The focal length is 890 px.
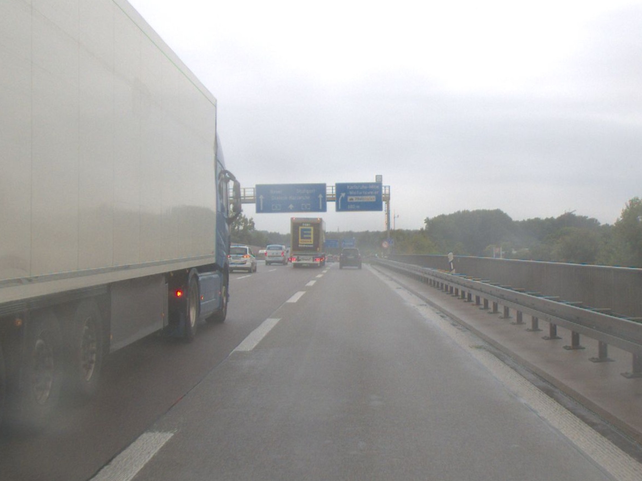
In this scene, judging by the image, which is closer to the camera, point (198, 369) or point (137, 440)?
point (137, 440)

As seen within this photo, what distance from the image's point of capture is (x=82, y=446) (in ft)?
21.3

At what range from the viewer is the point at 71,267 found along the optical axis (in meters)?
7.67

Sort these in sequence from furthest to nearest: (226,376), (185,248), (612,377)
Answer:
1. (185,248)
2. (226,376)
3. (612,377)

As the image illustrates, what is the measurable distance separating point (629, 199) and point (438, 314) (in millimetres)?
51717

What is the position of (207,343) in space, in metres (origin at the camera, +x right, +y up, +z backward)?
(-1.71, -1.47, -13.43)

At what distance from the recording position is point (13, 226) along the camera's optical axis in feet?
20.5

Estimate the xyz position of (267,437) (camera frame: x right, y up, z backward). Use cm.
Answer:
(-41, -143, -678)

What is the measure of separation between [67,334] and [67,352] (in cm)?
15

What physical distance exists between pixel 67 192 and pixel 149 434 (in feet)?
6.74

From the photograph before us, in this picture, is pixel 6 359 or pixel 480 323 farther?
pixel 480 323

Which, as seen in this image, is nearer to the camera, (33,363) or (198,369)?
(33,363)

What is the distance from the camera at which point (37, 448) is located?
652 cm

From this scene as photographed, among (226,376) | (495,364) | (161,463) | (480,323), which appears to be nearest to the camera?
(161,463)

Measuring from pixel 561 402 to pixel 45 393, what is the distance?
4.60 meters

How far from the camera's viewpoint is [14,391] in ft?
21.4

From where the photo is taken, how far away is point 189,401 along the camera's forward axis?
8341mm

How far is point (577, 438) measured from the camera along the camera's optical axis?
6649mm

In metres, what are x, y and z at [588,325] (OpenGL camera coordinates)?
(3.16, -0.96, -10.32)

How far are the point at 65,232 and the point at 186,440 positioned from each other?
6.42ft

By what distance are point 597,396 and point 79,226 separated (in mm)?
4914

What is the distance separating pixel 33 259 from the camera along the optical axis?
6663 millimetres

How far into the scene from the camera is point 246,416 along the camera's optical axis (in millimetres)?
7660
